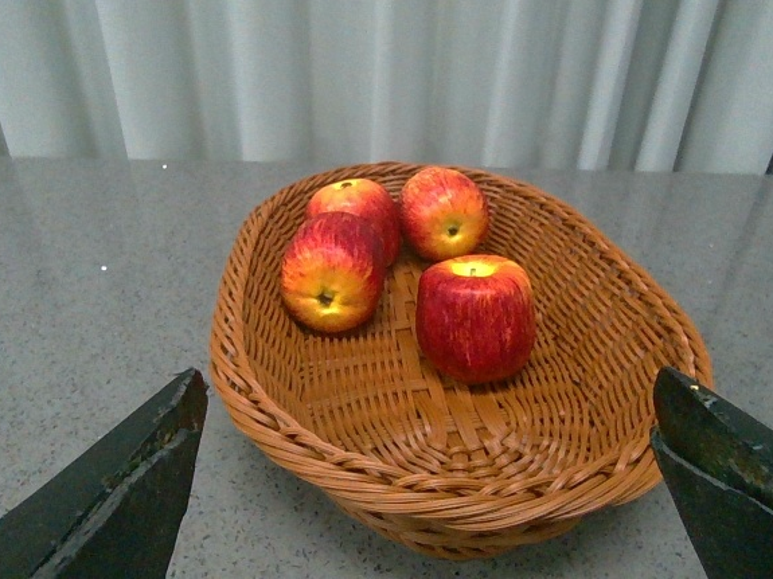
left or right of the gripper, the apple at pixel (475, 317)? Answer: Right
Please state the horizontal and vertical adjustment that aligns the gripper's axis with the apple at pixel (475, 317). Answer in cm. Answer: 4.3 centimeters right and 8.8 centimeters down
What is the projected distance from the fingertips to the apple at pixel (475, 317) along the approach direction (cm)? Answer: Approx. 14.2 centimeters
